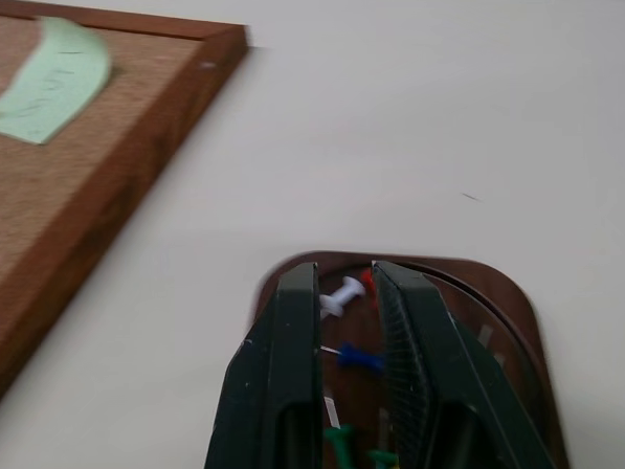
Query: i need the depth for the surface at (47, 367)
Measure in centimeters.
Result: 13.3 centimeters.
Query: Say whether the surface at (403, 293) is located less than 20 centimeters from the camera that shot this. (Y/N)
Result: Y.
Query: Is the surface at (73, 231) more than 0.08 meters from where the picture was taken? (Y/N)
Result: Y.
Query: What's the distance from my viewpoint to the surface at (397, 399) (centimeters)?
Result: 7.6 centimeters.
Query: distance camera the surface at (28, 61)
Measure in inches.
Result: 9.0 inches.
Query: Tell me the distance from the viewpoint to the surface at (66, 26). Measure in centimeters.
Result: 23.2 centimeters.
